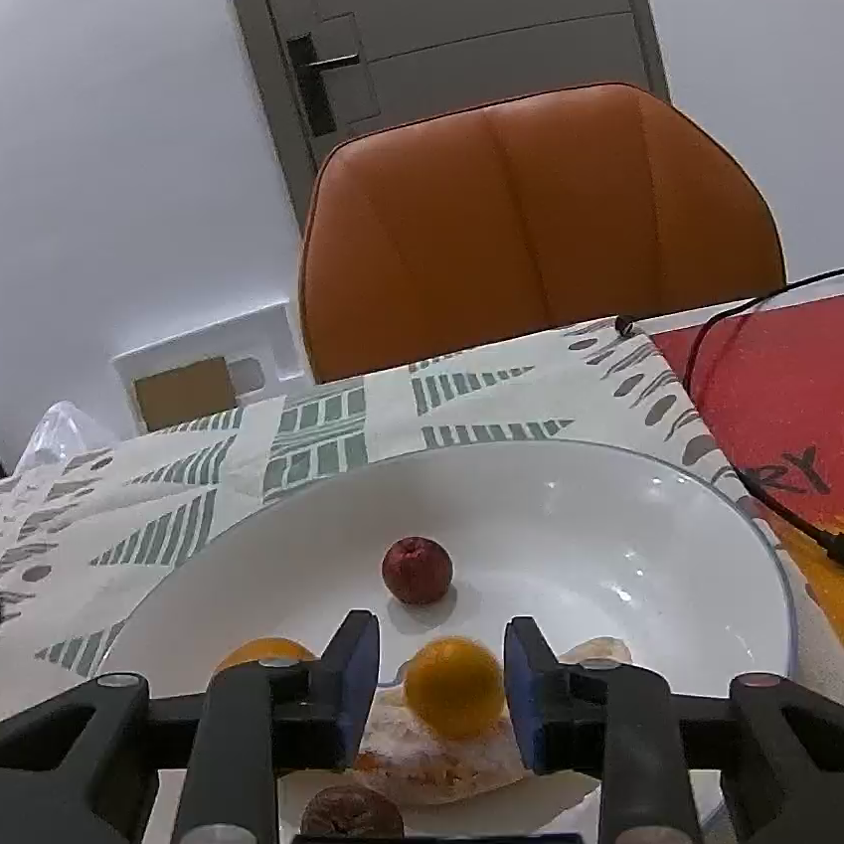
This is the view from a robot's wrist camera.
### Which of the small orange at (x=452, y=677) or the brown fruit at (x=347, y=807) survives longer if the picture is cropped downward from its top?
the brown fruit

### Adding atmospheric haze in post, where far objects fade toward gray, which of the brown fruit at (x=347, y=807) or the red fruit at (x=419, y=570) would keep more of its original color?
the brown fruit

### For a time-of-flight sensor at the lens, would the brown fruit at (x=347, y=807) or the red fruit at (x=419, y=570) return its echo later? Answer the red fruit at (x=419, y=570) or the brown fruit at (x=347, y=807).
the red fruit

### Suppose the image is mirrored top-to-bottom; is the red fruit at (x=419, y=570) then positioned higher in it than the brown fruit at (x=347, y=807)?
no

